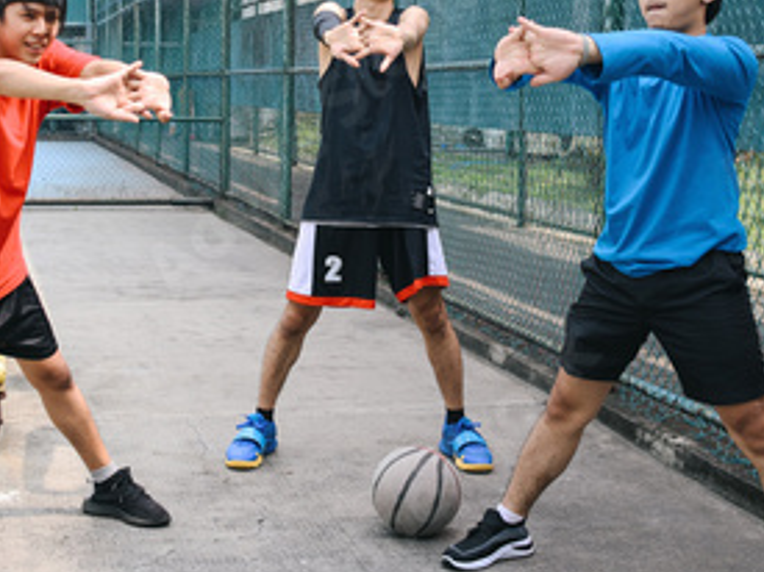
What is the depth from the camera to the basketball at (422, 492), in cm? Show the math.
Edge pixels: (415, 446), (415, 539)
True size parallel to the image plane ≈ 26.9 cm
Size in the image = 539 - 446 = 93 px
Focal length ≈ 1240 px
Distance from the camera = focal length × true size / size in the image = 1240 × 26.9 / 93 = 358.7 cm
